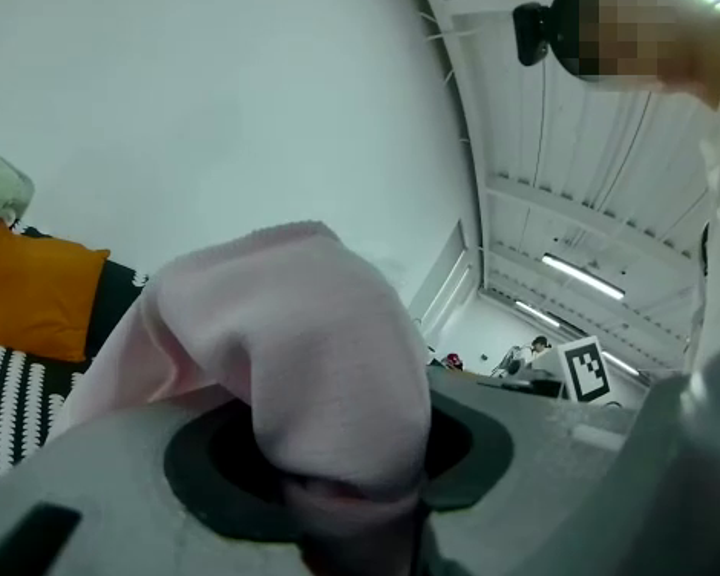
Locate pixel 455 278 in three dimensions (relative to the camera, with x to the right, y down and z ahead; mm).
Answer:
(1828, -165, 4301)

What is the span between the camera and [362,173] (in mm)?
1276

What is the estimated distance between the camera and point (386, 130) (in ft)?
4.085

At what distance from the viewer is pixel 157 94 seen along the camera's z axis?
1.365ft

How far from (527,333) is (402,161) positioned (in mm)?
6128

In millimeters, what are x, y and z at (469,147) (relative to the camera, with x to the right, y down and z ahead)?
(1273, -1539, 2220)

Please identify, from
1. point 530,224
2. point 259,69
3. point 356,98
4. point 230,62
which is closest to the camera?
point 230,62

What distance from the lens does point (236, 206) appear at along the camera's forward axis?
2.754ft

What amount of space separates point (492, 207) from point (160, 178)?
379.2cm

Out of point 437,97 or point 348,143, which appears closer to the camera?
point 348,143

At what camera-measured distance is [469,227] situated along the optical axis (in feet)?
11.044

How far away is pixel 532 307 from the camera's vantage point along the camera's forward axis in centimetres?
508.4

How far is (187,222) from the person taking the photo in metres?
0.721

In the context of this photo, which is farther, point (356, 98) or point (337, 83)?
point (356, 98)

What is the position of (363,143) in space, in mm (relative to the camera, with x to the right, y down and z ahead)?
(35, -824, 1168)

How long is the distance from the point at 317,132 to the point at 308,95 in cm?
17.8

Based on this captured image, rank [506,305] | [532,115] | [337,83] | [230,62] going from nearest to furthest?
[230,62], [337,83], [532,115], [506,305]

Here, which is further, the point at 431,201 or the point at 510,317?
the point at 510,317

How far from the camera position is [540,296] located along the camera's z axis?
4.719 metres

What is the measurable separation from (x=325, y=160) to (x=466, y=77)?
138.7 cm

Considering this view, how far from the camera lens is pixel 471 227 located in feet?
11.256

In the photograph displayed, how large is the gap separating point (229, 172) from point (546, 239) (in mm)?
3964

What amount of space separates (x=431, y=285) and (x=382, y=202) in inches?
92.02
